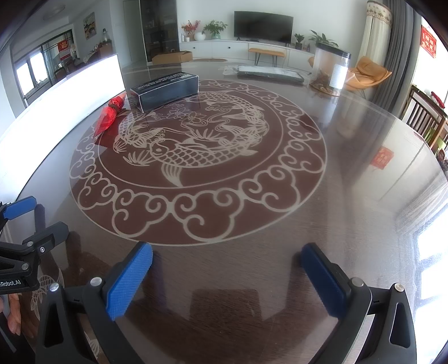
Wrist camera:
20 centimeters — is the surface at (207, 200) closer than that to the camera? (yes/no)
yes
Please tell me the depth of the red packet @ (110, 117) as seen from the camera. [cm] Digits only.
21.3
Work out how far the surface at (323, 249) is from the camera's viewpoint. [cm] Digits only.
11.0
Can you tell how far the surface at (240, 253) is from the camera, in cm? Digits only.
11.2
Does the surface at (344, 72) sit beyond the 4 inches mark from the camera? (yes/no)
yes
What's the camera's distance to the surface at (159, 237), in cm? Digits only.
11.9
